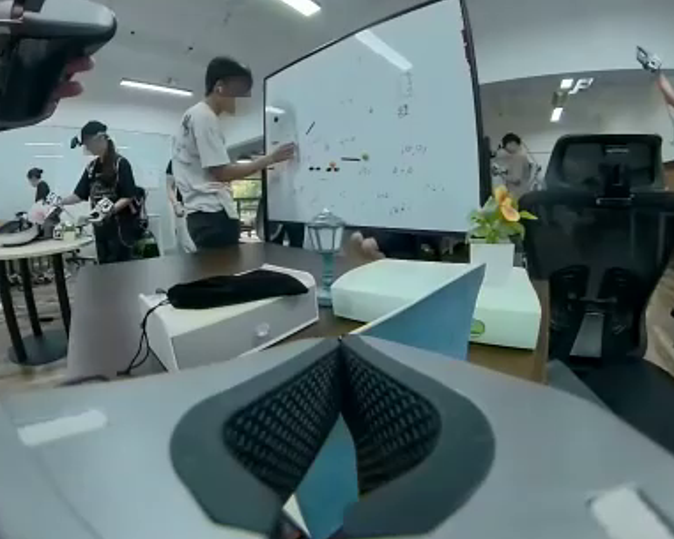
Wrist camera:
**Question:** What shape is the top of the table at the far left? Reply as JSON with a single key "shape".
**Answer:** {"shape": "round"}

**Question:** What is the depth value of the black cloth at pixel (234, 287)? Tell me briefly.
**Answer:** Along the camera's viewing axis, the black cloth at pixel (234, 287) is 36.5 centimetres out.

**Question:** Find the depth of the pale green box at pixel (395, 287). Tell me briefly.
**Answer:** Along the camera's viewing axis, the pale green box at pixel (395, 287) is 43.2 centimetres out.

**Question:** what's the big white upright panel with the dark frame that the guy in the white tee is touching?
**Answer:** A whiteboard

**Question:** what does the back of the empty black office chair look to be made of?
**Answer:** Black plastic and mesh

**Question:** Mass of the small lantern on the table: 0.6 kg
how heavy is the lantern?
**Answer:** The lantern's mass is 0.6 kg.

